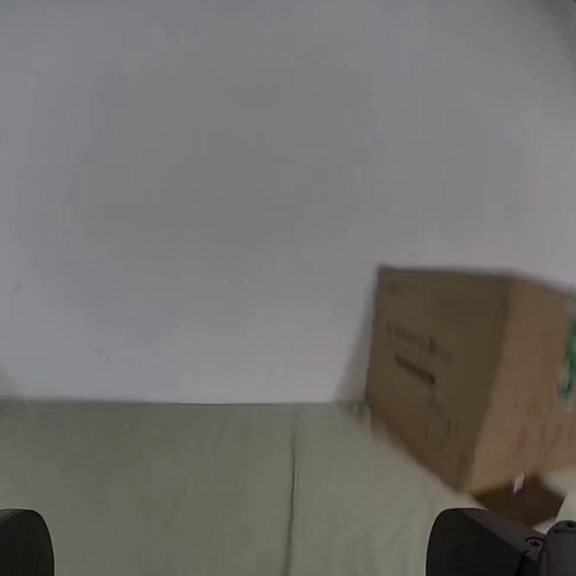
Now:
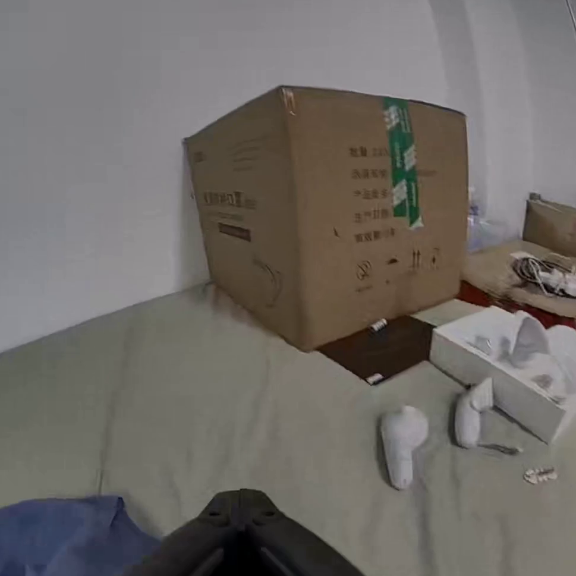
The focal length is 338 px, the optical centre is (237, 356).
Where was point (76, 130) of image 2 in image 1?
[286, 227]
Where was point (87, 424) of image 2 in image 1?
[267, 517]
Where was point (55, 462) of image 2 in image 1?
[237, 545]
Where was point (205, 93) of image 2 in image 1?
[402, 224]
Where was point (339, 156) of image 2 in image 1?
[533, 337]
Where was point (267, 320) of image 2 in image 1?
[426, 458]
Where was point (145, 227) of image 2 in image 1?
[323, 336]
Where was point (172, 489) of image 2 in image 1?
out of view
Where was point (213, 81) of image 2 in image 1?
[410, 215]
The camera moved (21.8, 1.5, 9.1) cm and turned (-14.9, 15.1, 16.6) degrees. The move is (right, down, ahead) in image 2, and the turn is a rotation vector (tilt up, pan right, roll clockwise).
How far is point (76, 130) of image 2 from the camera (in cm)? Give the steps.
In image 1: (286, 227)
Lens distortion: too large to triangulate
Depth by eye ≈ 76.7 cm
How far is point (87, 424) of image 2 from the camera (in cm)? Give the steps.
In image 1: (267, 517)
Lens distortion: too large to triangulate
Depth by eye ≈ 54.3 cm
